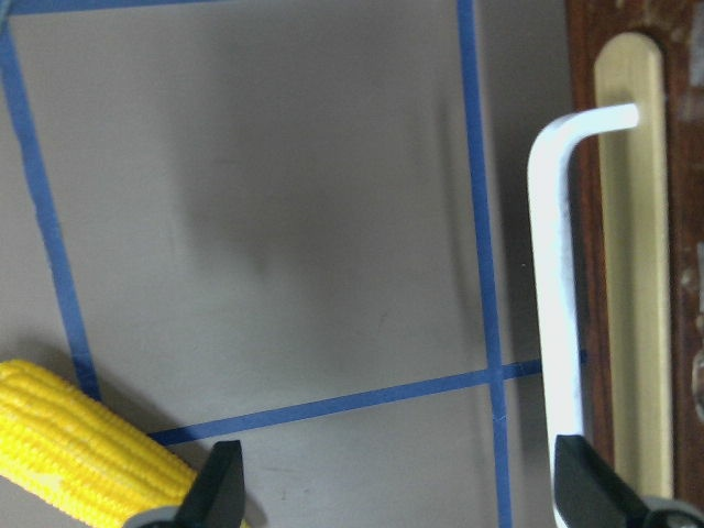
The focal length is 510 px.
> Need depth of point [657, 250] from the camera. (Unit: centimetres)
17.0 centimetres
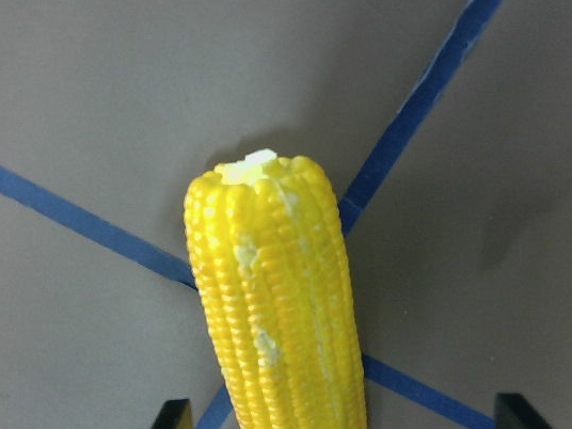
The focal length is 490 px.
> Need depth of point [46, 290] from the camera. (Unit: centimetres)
20.3 centimetres
